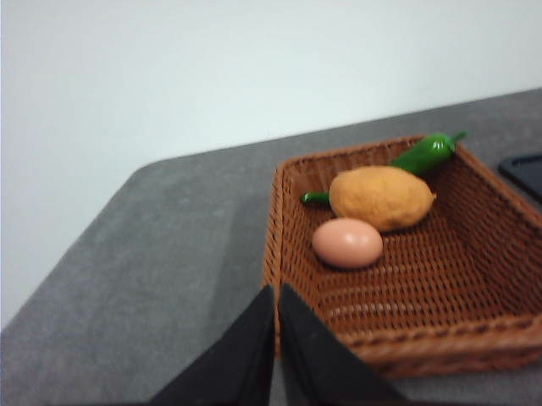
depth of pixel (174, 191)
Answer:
roughly 59.5 cm
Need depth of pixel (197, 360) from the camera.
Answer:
roughly 8.0 cm
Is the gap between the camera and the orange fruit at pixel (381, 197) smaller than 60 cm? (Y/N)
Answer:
Y
